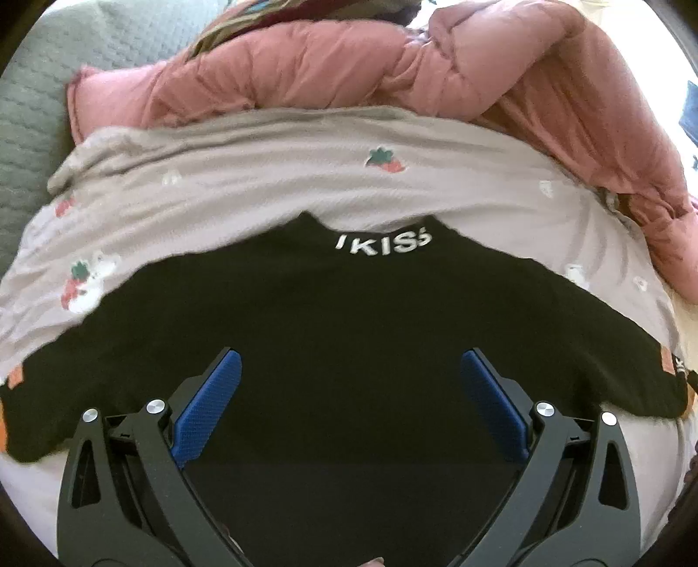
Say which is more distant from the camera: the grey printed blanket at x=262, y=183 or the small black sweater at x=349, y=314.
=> grey printed blanket
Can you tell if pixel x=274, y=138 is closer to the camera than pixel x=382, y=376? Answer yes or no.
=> No
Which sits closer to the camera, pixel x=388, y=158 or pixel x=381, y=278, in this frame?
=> pixel x=381, y=278
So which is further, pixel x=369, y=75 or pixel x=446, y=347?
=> pixel x=369, y=75
